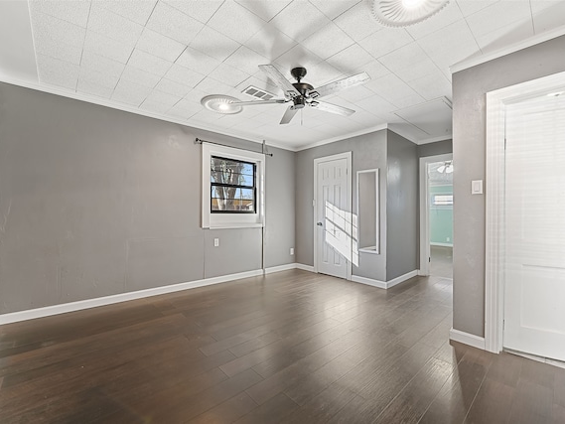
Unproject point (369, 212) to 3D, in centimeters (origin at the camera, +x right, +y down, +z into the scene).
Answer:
(158, 2, 468)

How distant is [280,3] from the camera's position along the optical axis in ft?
5.81

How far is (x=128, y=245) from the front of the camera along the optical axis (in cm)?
353

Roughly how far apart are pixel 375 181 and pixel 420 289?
189 cm

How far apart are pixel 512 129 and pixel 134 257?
4.48 m

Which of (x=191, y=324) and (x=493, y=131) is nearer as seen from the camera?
(x=493, y=131)

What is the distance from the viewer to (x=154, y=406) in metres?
1.61

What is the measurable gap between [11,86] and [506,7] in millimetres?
4581

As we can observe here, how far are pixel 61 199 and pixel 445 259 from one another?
26.4ft

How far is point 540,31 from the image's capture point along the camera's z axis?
6.58 ft

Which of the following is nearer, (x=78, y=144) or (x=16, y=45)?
(x=16, y=45)

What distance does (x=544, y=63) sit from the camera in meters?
2.07

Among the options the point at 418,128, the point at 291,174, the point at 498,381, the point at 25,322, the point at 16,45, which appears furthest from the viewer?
the point at 291,174

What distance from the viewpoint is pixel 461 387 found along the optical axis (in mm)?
1792

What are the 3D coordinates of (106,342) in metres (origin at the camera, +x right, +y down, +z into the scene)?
(-1.64, 1.21, 2.41)

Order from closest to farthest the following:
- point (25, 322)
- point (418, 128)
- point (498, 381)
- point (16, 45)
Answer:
point (498, 381) < point (16, 45) < point (25, 322) < point (418, 128)

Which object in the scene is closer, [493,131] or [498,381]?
[498,381]

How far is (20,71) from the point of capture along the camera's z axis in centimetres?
264

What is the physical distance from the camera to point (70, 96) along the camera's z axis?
10.2 ft

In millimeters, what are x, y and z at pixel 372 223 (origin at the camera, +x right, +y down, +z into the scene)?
(1629, 216, 4660)

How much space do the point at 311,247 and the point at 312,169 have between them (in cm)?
164

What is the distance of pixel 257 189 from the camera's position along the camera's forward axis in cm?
509

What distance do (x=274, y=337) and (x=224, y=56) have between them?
106 inches
